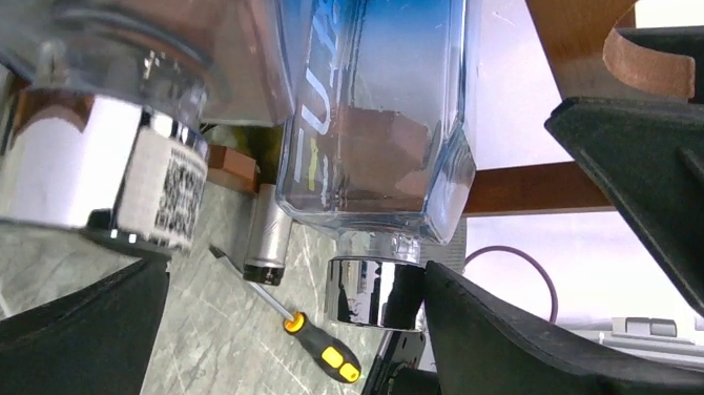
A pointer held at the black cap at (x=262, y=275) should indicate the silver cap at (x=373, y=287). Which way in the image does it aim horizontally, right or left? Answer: right
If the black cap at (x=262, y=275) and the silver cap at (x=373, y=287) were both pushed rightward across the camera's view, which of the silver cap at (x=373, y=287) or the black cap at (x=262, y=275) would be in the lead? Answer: the silver cap
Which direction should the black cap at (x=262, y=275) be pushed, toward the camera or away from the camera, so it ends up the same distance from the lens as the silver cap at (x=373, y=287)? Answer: toward the camera
